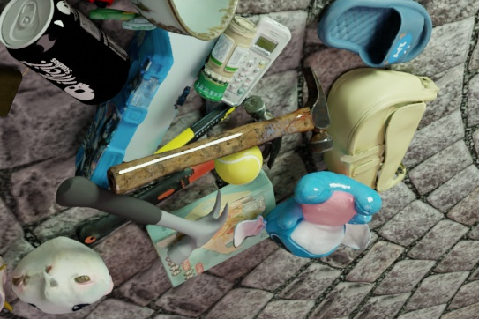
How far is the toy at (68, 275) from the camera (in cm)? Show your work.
Edge pixels: (10, 275), (110, 275)
Actual size across the view ~ 14.3 cm
Apparent size = 110 - 10 = 100 px
Focal length ~ 810 px
Depth = focal length * actual size / apparent size = 810 * 14.3 / 100 = 115.8 cm
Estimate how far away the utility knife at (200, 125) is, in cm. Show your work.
Edge pixels: (162, 152), (228, 105)
Actual size across the view ~ 11.1 cm
Apparent size = sqrt((228 - 162)**2 + (152 - 105)**2) = 81 px
Depth = focal length * actual size / apparent size = 810 * 11.1 / 81 = 111.0 cm
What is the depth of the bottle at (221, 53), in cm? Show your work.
Edge pixels: (249, 19), (202, 97)
Actual size across the view ~ 11.4 cm
Apparent size = sqrt((249 - 202)**2 + (97 - 19)**2) = 91 px
Depth = focal length * actual size / apparent size = 810 * 11.4 / 91 = 101.5 cm
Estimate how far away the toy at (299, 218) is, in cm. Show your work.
Edge pixels: (237, 224), (364, 248)
Actual size across the view ~ 19.1 cm
Apparent size = sqrt((364 - 237)**2 + (248 - 224)**2) = 129 px
Depth = focal length * actual size / apparent size = 810 * 19.1 / 129 = 119.9 cm
